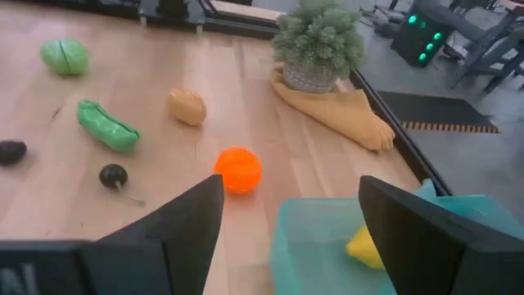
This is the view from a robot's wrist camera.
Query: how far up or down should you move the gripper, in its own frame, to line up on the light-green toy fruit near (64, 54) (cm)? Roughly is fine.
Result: up by 5 cm
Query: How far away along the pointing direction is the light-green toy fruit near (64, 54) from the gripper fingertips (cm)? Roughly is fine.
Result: around 27 cm
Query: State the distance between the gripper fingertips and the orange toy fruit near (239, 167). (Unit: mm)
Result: around 176 mm
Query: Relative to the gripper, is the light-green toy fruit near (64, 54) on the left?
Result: yes
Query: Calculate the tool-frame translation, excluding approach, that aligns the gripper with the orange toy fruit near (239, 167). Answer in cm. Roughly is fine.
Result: left by 3 cm, then down by 7 cm
